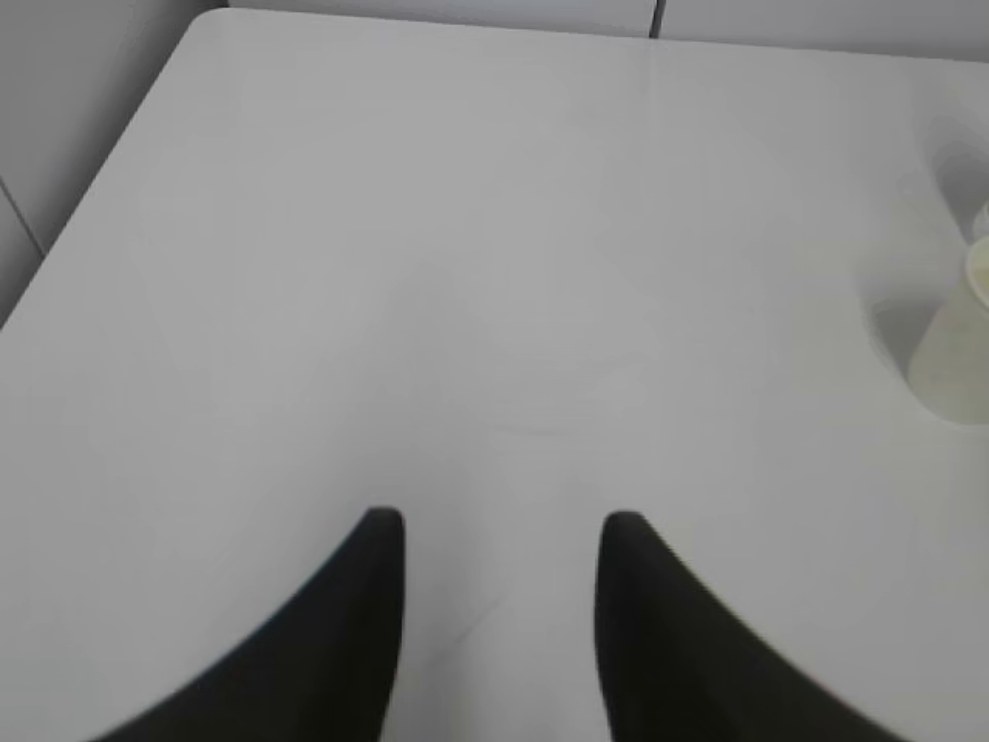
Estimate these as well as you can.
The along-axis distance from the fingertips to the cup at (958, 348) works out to 27.1 cm.
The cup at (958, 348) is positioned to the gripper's right.
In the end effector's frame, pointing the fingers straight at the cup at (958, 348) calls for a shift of 23.5 cm right and 6.7 cm down.
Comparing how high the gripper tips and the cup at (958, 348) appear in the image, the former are lower.
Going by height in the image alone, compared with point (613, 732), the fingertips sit higher.
